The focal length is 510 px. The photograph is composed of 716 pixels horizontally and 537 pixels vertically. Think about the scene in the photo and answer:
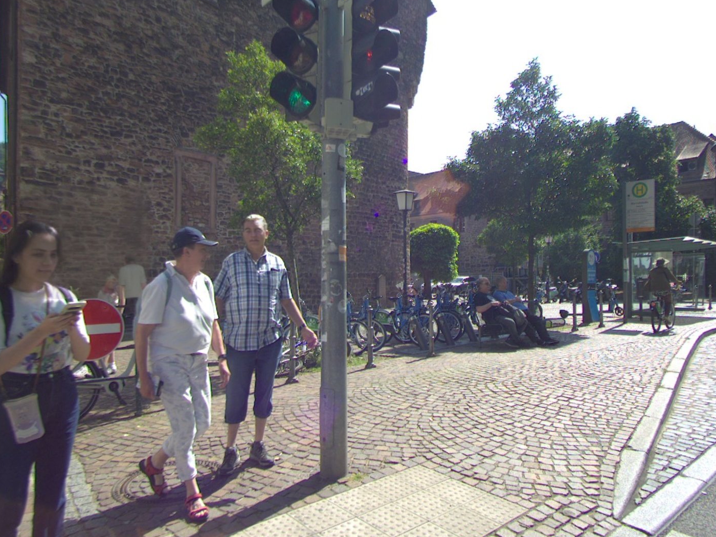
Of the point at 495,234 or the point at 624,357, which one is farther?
the point at 495,234

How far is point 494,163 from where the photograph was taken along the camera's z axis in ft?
45.6

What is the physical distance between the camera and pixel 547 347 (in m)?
9.07

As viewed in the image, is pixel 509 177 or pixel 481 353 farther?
pixel 509 177

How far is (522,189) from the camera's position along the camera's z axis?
12345 mm

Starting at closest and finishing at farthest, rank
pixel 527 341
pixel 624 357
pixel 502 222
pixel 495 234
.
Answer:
1. pixel 624 357
2. pixel 527 341
3. pixel 502 222
4. pixel 495 234

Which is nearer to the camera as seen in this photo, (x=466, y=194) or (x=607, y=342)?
(x=607, y=342)

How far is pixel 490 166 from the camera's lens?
12.7m

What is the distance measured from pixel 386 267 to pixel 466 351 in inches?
518

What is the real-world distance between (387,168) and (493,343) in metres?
13.7

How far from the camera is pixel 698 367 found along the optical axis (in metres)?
7.76

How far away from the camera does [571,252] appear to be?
44.0m

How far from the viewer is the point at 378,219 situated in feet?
71.1

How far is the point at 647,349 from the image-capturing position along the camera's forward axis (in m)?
8.67

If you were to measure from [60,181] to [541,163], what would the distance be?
12.0m

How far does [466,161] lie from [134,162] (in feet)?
29.8

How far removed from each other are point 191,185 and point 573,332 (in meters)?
11.1

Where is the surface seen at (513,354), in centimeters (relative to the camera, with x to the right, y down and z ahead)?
(249, 133, 822)

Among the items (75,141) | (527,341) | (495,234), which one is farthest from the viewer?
(495,234)

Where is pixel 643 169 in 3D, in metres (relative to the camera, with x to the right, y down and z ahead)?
(19.75, -6.60, 35.84)

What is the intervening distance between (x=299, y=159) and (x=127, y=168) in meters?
8.28

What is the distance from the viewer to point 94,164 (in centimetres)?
1300

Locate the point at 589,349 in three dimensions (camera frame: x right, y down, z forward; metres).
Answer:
(3.91, 1.31, 8.71)
